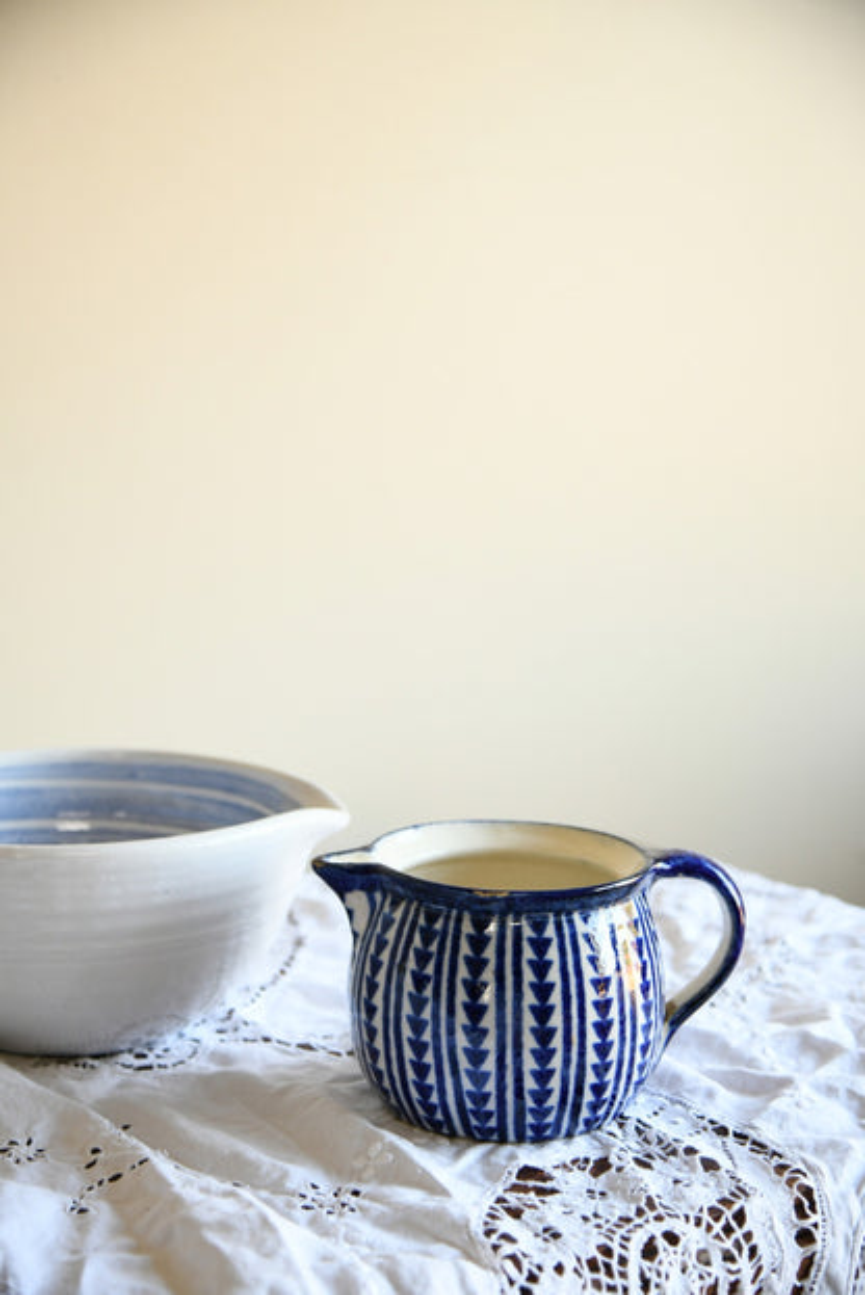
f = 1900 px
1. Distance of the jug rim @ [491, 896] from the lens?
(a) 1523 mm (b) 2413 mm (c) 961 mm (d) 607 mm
d
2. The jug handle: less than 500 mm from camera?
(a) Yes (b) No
b
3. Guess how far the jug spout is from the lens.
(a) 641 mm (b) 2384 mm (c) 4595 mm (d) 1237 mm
a
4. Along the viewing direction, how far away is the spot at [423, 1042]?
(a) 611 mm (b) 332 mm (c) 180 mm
a
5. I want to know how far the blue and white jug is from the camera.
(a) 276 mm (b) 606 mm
b
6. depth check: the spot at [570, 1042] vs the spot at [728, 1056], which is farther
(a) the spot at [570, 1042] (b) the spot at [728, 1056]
b
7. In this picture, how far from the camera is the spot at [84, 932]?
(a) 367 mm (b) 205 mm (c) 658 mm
c
